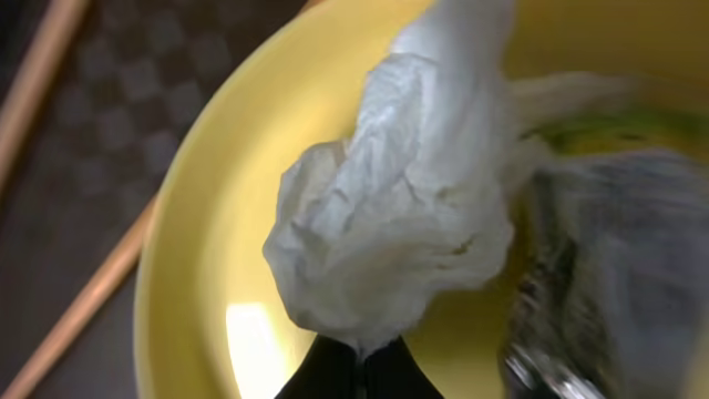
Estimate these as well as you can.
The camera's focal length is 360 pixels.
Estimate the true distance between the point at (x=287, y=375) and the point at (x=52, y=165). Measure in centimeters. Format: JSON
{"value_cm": 10.6}
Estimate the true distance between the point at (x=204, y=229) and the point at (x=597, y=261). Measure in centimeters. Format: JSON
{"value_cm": 10.9}
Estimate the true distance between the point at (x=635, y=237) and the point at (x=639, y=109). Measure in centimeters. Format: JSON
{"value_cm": 3.8}
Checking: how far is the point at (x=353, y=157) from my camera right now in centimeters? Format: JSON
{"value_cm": 8.4}
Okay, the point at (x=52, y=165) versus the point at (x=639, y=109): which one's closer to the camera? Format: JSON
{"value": "point at (x=639, y=109)"}
